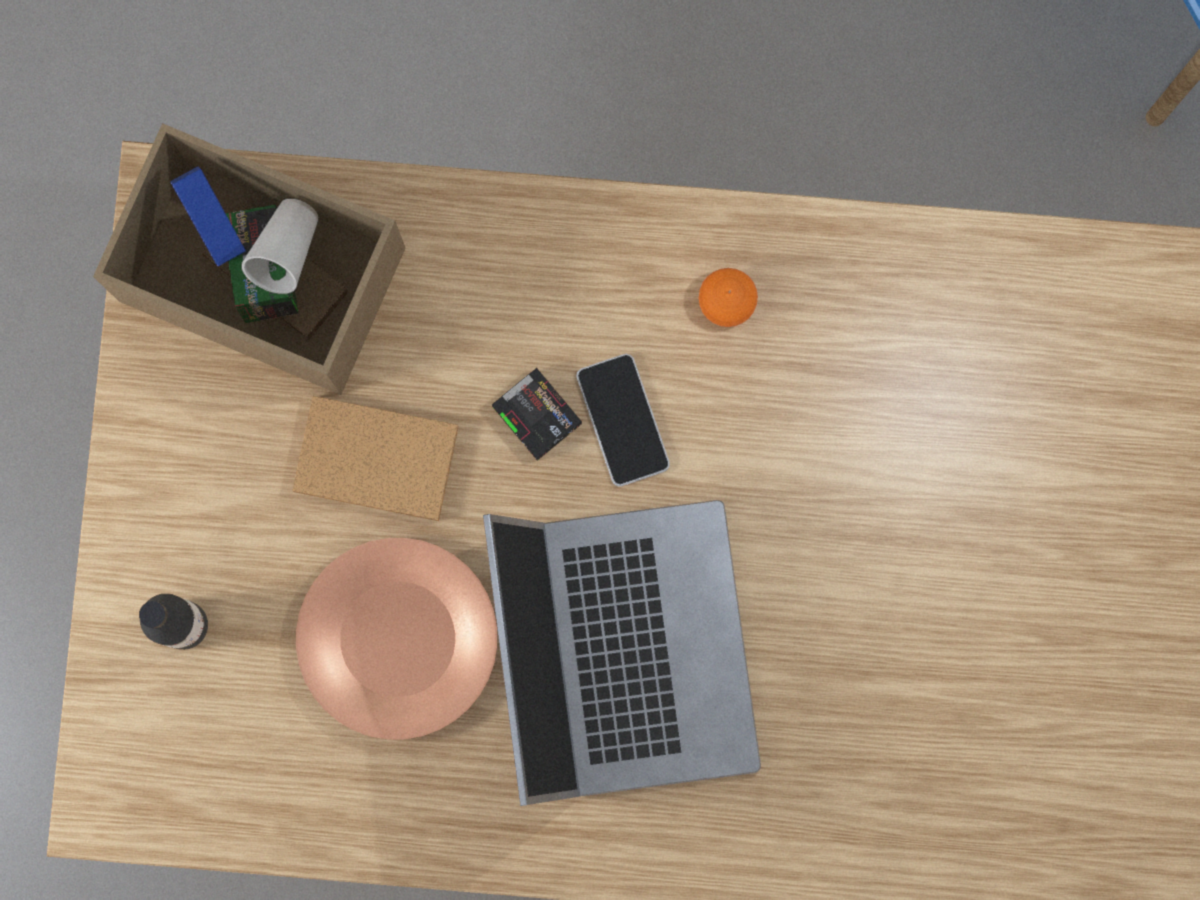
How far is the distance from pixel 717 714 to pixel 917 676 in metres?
0.25

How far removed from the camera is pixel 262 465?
3.31m

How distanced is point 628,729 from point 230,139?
1.25 m

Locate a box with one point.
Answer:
[375, 458]

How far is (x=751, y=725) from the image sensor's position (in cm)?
326.0

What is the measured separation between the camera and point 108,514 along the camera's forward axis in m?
3.30

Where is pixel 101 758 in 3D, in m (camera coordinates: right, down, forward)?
(-0.604, 0.374, 3.269)

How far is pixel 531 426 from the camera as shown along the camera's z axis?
3288 mm

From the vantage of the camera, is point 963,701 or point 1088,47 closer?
point 963,701

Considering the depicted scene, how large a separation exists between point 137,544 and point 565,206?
671mm

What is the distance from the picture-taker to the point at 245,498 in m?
3.31

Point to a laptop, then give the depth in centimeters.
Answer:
(621,650), 327.1 centimeters

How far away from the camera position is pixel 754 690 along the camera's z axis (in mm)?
3277

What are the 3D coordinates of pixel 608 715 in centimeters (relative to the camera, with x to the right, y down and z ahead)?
(1.0, 32.1, 326.2)

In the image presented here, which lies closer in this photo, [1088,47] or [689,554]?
[689,554]

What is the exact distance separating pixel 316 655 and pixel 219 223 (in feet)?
1.75

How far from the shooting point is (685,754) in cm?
325.6

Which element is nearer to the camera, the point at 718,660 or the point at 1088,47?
the point at 718,660

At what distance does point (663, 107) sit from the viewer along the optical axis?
4019 millimetres
